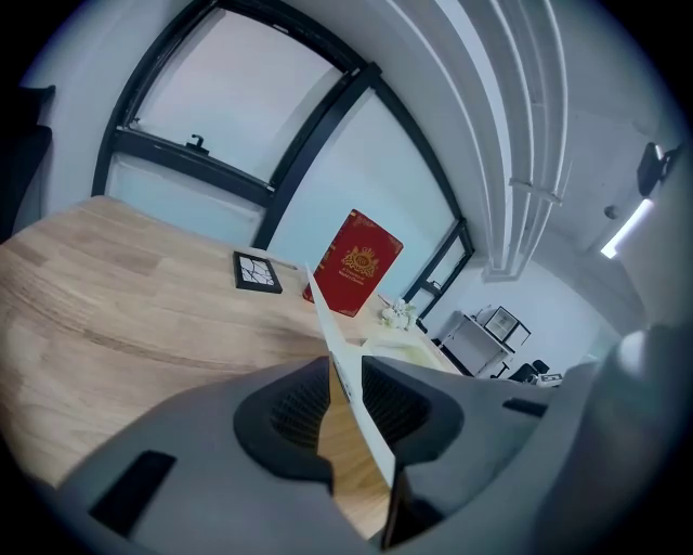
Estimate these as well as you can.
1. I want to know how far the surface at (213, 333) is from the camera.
around 20.9 cm
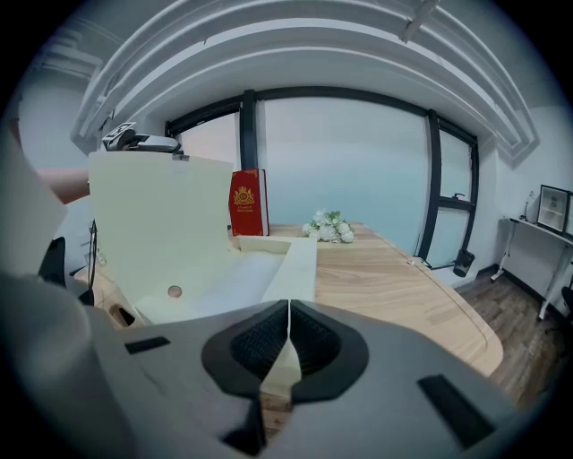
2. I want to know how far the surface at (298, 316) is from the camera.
around 8.7 cm
